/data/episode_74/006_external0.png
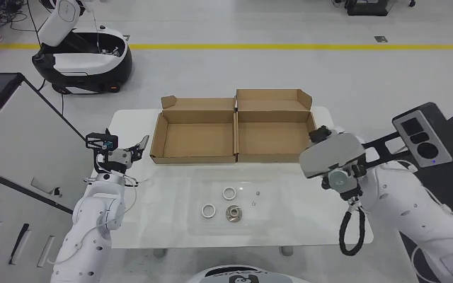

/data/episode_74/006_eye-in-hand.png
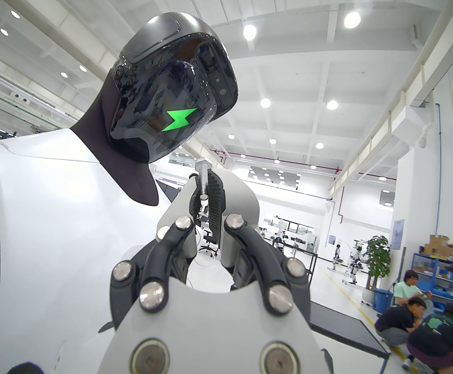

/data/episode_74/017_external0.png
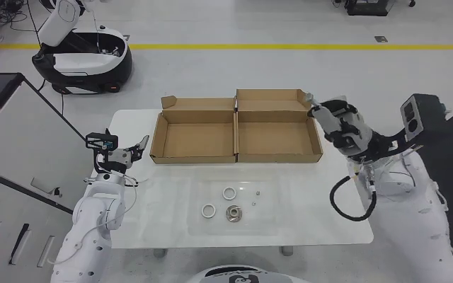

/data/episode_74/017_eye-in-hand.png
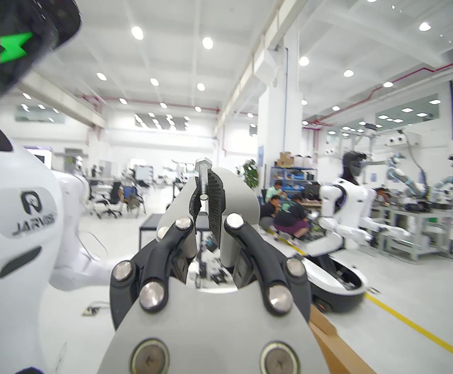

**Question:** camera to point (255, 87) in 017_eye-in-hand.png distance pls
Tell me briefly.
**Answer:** Measured from the camera, point (255, 87) in 017_eye-in-hand.png is 5.52m away.

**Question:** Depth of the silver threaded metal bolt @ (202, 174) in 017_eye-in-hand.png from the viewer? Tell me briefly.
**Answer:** Along the camera's viewing axis, the silver threaded metal bolt @ (202, 174) in 017_eye-in-hand.png is 0.13m out.

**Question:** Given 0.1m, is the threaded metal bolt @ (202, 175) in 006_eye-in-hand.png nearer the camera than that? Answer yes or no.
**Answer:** No.

